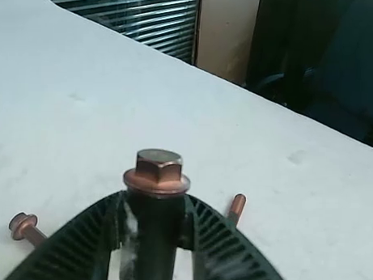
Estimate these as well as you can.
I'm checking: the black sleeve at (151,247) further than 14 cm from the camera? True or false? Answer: False
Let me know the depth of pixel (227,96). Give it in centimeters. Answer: 47.4 cm
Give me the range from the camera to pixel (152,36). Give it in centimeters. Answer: 102.5 cm
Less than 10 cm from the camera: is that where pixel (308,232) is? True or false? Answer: False
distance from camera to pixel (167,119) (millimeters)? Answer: 401 mm
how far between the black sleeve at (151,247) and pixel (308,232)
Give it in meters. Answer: 0.219 m
